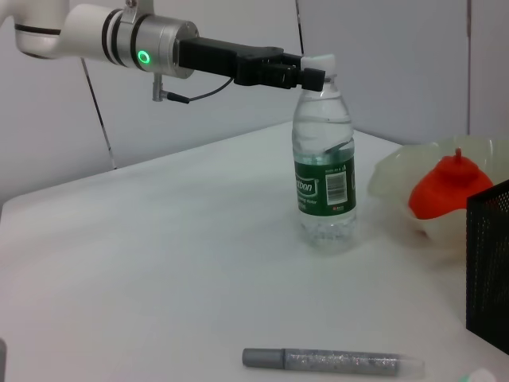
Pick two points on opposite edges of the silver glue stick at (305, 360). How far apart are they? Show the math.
Actual size ≈ 13.0 cm
Edge pixels: (242, 357), (423, 367)
Size in the image = sqrt((423 - 242)^2 + (367 - 357)^2) = 181 px
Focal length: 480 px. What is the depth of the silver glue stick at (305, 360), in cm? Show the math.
Distance from the camera = focal length * actual size / size in the image = 480 * 13.0 / 181 = 34.5 cm
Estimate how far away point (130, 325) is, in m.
0.438
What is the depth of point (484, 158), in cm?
56.7
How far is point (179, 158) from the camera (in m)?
0.872
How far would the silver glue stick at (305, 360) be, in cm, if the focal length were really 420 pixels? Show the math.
Distance from the camera = focal length * actual size / size in the image = 420 * 13.0 / 181 = 30.2 cm
